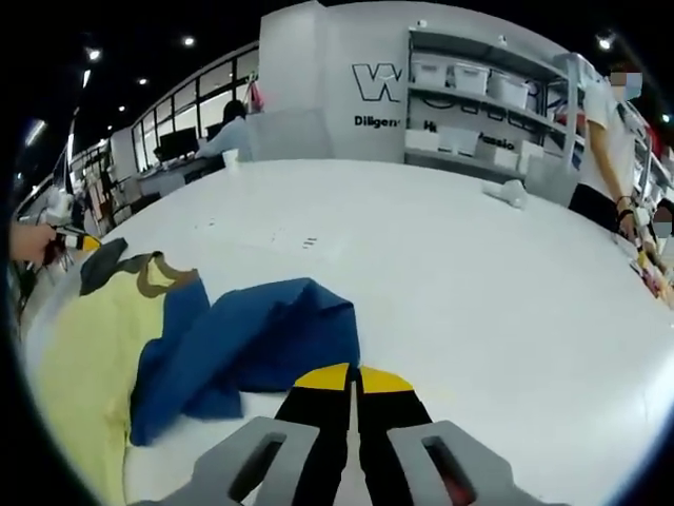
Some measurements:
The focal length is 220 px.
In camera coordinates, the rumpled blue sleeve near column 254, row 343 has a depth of 135 mm.
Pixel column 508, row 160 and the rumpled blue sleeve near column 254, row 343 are 2099 mm apart.
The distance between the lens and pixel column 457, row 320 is 173 mm.
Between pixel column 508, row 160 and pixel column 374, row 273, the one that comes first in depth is pixel column 374, row 273.
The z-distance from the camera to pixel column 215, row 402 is 105 mm.
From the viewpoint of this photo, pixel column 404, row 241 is 278 mm away.
